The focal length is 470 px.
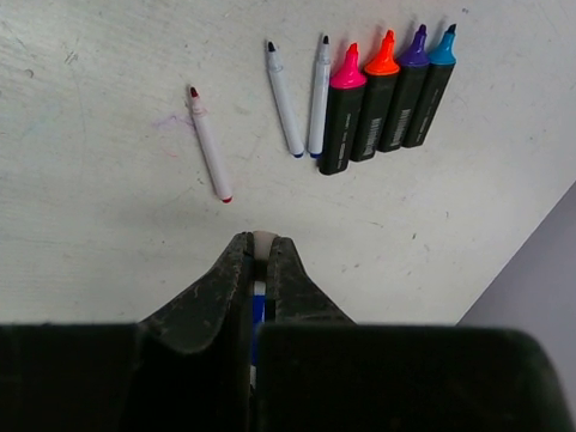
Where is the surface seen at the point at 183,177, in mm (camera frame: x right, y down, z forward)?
(-66, -24, 297)

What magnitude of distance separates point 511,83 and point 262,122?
0.26 metres

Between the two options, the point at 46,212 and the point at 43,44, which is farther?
the point at 46,212

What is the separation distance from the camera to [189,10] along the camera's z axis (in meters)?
0.23

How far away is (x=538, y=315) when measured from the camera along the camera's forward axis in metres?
0.70

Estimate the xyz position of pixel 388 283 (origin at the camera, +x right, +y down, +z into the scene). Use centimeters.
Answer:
(11.3, 7.5, 53.2)

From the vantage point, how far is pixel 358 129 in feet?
1.11

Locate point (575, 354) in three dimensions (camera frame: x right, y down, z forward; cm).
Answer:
(39.8, 19.2, 66.0)

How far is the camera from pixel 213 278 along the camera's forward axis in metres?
0.11

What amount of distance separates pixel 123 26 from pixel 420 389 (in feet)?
0.77

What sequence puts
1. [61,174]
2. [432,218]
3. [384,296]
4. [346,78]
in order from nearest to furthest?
[61,174]
[346,78]
[432,218]
[384,296]

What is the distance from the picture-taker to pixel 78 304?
0.32 meters

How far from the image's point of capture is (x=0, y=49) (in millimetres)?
201

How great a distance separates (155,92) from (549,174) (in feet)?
1.70

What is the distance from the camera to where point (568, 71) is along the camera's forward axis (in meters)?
0.46

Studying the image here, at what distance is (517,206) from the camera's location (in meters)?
0.59

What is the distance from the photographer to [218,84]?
269mm

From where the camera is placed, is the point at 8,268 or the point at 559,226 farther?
the point at 559,226

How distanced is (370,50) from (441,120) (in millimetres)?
120

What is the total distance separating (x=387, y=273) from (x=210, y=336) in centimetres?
46.5

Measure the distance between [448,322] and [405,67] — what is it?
502 millimetres

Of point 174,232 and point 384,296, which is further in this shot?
point 384,296

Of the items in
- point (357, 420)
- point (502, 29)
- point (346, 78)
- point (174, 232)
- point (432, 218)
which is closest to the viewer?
point (357, 420)
